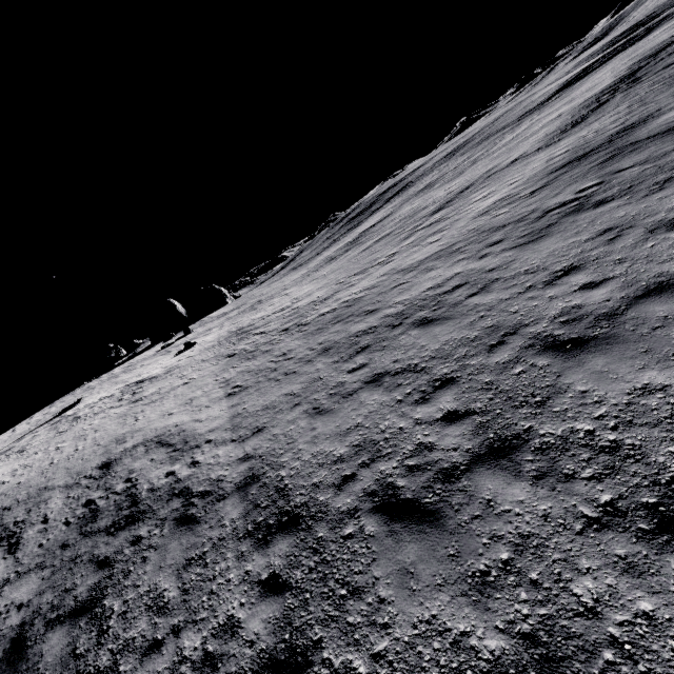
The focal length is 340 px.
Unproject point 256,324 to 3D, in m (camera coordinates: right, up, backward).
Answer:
(-6.41, 0.96, -26.83)

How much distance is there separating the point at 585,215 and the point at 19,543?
20.7 m

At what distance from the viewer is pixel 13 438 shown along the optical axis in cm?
3169

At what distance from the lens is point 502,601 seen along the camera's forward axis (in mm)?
3602

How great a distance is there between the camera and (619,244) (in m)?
7.63

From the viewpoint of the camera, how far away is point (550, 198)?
12594 millimetres

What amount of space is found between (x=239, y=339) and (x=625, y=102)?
87.0 ft

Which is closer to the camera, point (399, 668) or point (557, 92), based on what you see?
point (399, 668)

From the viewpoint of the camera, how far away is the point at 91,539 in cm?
955

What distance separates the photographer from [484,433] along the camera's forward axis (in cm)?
551

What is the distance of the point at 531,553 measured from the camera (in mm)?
3809

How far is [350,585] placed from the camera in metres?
4.71

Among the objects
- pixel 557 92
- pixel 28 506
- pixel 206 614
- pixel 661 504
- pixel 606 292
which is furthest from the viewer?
pixel 557 92

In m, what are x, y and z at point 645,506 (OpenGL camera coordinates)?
(3.26, -1.79, -3.57)

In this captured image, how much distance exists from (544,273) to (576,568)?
22.8 ft

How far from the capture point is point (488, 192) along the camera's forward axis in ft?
65.1

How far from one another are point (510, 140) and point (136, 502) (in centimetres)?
3893

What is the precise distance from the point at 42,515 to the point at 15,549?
4.26 ft

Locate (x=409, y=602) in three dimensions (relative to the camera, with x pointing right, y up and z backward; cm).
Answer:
(88, -325, -411)

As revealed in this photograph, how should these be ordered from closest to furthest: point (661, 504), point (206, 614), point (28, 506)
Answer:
point (661, 504), point (206, 614), point (28, 506)

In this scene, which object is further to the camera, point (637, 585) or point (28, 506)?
point (28, 506)

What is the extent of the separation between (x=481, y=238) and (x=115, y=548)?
15.5 metres

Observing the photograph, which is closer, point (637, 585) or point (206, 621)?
point (637, 585)
